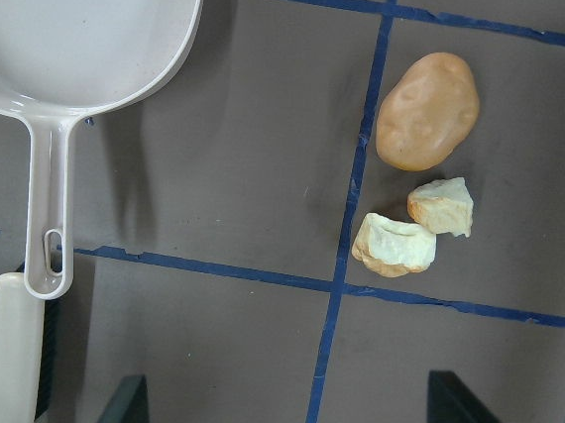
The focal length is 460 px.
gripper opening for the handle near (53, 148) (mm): 28
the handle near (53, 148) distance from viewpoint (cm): 32
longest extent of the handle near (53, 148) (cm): 12
